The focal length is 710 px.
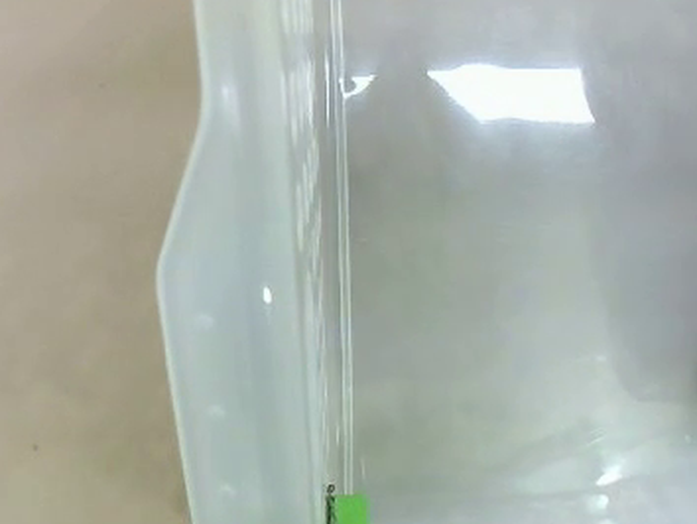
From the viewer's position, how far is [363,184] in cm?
16.0

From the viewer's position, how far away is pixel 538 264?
0.168 m

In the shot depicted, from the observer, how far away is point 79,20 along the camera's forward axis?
140 mm

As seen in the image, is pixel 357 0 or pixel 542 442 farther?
pixel 542 442

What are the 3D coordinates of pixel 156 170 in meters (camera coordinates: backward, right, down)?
(-0.150, -0.041, -0.020)

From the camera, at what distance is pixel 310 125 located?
160 mm

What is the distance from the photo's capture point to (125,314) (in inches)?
6.21

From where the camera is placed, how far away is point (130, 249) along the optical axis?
0.154 metres

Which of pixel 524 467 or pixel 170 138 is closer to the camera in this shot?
pixel 170 138

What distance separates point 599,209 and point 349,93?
66 mm

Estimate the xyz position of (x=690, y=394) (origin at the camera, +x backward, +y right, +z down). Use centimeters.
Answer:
(-18.1, 9.6, 3.5)

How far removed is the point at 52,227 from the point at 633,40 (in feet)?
0.458

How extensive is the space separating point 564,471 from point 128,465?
0.120 m

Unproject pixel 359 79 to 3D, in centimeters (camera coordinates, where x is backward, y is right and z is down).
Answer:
(-15.3, 0.3, -4.0)

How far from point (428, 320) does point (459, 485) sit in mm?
53

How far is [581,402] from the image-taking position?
0.181 m

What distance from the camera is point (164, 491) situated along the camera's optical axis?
0.173 m

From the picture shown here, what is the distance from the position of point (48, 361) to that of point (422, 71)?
11.0cm

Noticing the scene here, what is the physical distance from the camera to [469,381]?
17.4 cm
